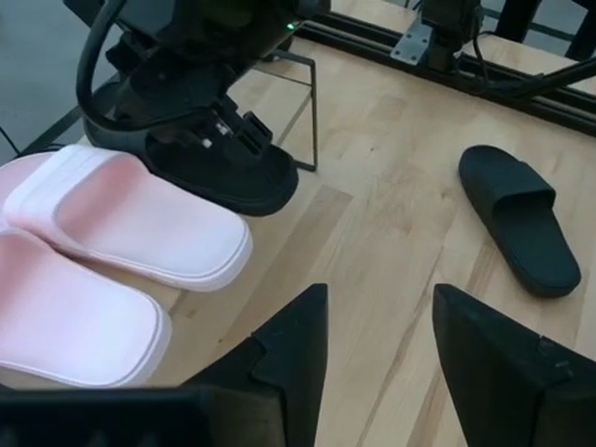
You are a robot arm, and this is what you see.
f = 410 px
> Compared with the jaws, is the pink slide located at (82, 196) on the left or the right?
left
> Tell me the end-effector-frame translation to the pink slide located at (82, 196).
left 22.6 cm; down 2.9 cm; forward 22.5 cm
